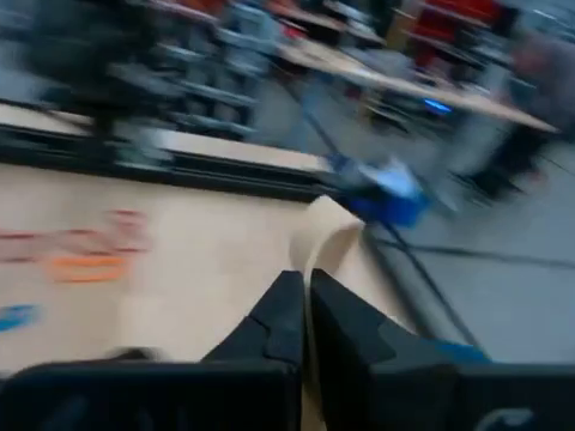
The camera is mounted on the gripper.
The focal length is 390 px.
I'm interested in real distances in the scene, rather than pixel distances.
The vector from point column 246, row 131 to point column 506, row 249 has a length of 68.6 inches.
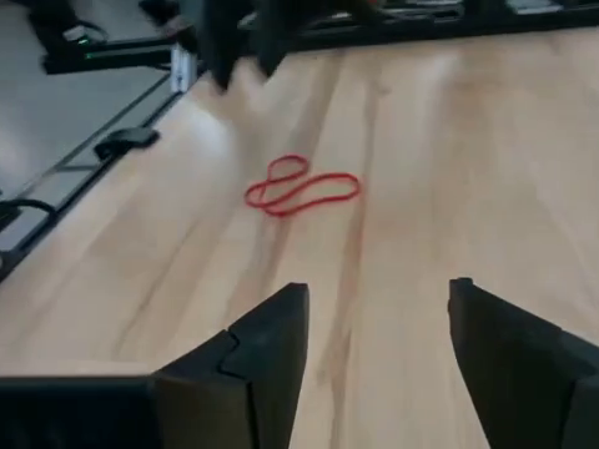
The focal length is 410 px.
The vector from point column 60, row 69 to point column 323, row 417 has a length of 26.1 inches.
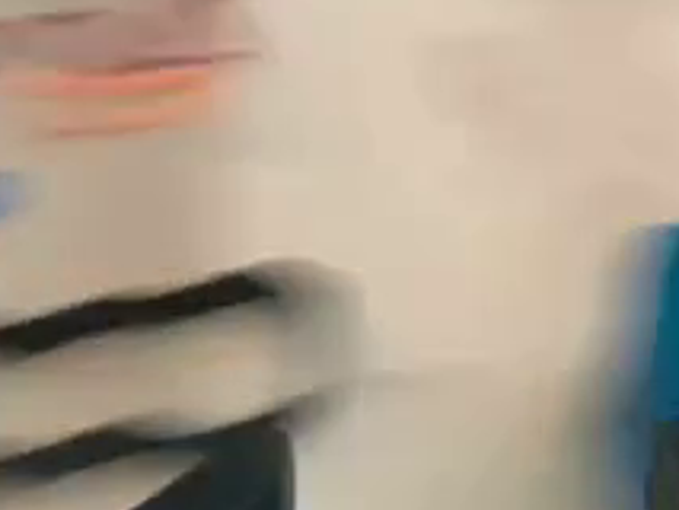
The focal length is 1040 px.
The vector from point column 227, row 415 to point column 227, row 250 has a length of 2.7 inches.
